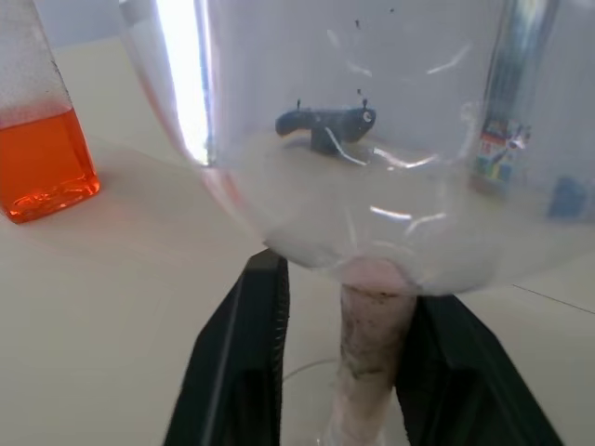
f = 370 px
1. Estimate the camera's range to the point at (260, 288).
Approx. 7.1 cm.
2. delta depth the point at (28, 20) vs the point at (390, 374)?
Approx. 10.3 cm.
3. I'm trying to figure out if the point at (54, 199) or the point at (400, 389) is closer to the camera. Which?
The point at (400, 389).
